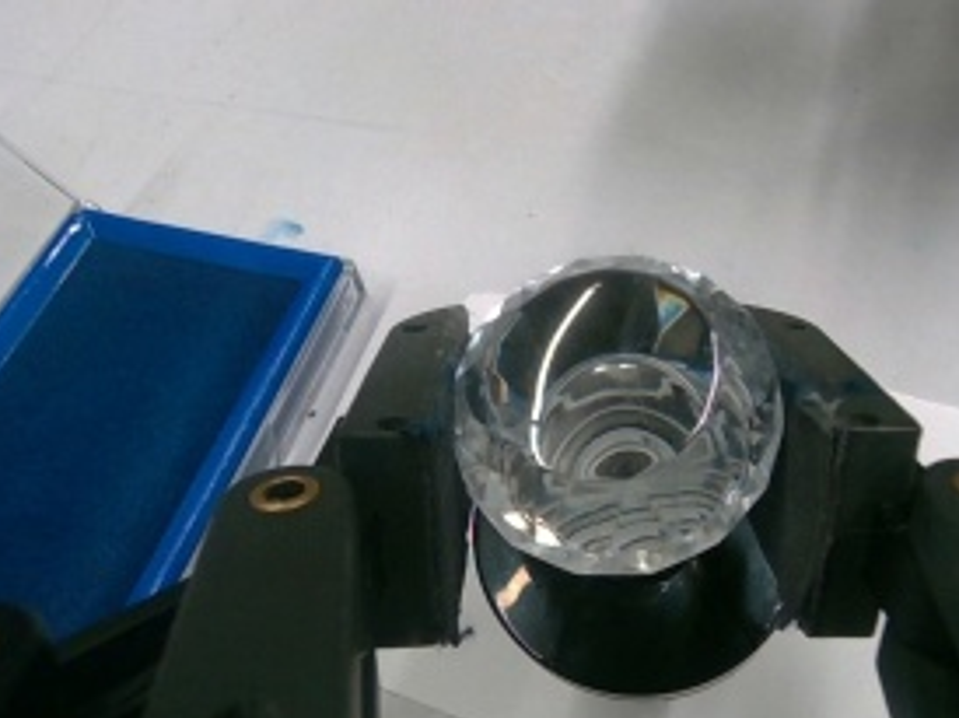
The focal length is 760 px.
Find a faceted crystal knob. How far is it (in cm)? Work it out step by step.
Pixel: (617, 401)
Opposite edges: (456, 415), (778, 415)
Size in the image = 778 - 456 = 322 px
Real size ≈ 3.9 cm
Distance from the camera = focal length · real size / size in the image = 760 · 3.9 / 322 = 9.2 cm
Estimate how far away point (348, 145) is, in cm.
23.9
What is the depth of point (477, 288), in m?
0.21
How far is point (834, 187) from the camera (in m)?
0.22
